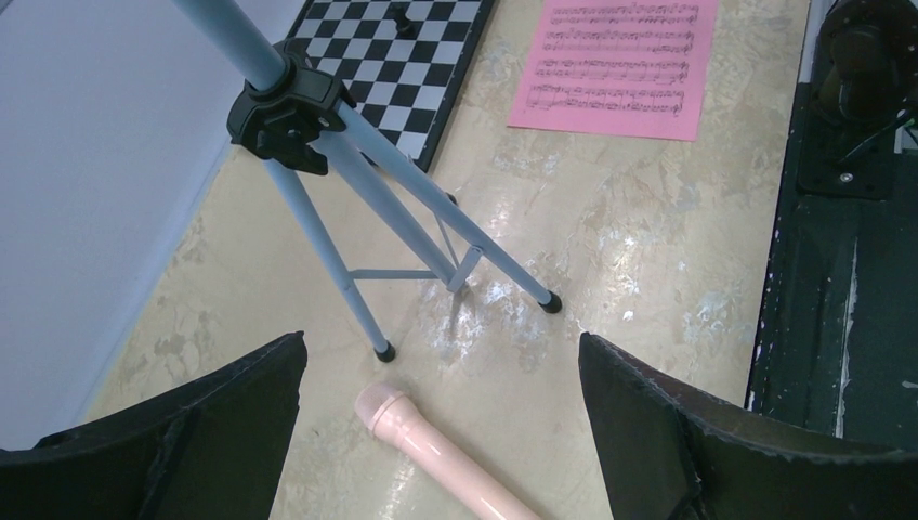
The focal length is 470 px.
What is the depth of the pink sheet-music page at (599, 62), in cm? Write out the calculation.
Real size ~ 20.7 cm
Edges: (529, 57), (706, 70)
Size in the image = sqrt((706 - 529)**2 + (70 - 57)**2) = 177 px
Depth = focal length * real size / size in the image = 470 * 20.7 / 177 = 55.0 cm
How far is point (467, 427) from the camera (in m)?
0.45
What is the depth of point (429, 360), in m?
0.48
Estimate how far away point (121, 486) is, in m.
0.07
